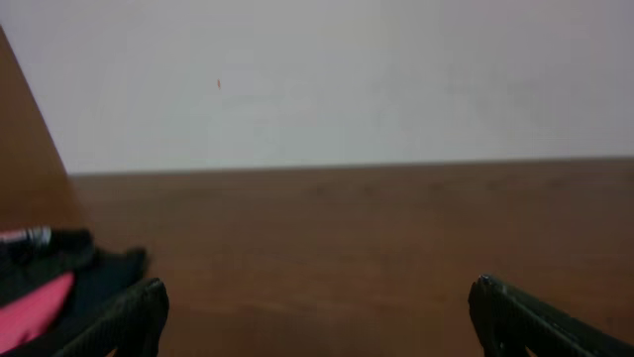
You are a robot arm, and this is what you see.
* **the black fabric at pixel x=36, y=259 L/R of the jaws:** left
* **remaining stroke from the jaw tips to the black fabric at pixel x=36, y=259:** 8.8 in
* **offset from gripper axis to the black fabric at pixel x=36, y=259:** 13.1 in to the left / 7.0 in down
